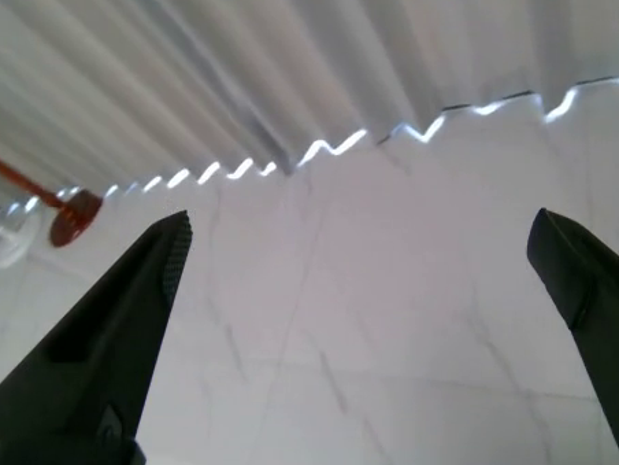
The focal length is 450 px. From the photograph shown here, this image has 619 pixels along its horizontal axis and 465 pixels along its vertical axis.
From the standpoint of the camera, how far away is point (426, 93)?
1401mm

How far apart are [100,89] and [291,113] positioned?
28.99 inches

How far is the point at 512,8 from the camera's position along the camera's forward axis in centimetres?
107.7

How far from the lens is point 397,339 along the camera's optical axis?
116.1 cm

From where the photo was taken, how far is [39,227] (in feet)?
8.814

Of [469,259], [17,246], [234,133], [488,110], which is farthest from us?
[17,246]

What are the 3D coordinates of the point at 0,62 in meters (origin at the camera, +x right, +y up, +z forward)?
(-1.166, 0.643, 1.703)

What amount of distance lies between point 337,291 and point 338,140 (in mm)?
600

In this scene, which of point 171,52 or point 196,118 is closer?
point 171,52

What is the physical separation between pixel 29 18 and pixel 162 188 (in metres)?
0.899

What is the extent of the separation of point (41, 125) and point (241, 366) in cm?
149.4

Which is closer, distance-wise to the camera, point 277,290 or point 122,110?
point 277,290

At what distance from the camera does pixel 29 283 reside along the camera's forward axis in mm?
2330

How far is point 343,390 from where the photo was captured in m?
1.156

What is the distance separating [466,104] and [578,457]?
1044 mm

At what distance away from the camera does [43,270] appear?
233.6 centimetres

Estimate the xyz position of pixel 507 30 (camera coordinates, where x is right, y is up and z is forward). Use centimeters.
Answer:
(51.8, 52.7, 113.9)

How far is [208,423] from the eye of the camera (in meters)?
1.296

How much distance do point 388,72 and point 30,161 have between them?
6.541 feet

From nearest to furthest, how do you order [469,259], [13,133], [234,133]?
1. [469,259]
2. [234,133]
3. [13,133]

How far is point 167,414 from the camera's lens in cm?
138.8

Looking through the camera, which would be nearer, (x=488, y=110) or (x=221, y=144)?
(x=488, y=110)

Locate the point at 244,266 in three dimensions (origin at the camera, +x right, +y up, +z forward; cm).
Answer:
(-23.3, -12.4, 161.4)
